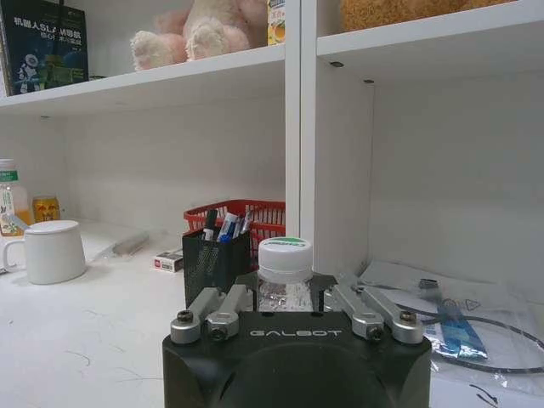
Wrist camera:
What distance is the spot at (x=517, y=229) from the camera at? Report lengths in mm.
483 mm
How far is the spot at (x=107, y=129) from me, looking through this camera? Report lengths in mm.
955 mm
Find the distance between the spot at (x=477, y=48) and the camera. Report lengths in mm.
328 mm
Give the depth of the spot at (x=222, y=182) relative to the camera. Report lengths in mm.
760 mm
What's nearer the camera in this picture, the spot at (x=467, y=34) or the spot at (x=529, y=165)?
the spot at (x=467, y=34)
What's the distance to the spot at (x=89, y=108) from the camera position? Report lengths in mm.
810 mm
